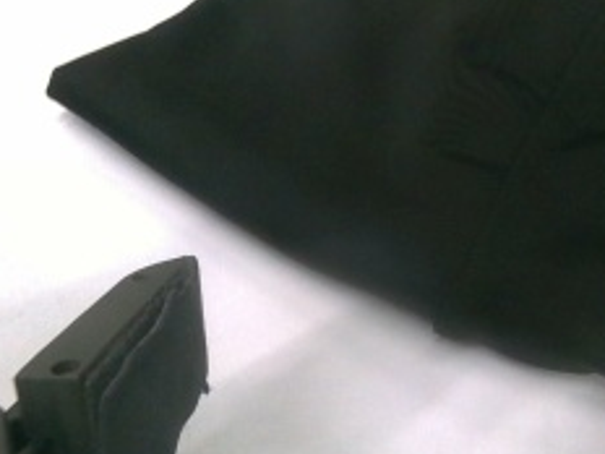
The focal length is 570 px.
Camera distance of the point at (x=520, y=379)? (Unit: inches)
5.2 in

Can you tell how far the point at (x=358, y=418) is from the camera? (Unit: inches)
5.0 in

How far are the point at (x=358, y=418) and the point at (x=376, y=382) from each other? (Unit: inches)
0.4 in

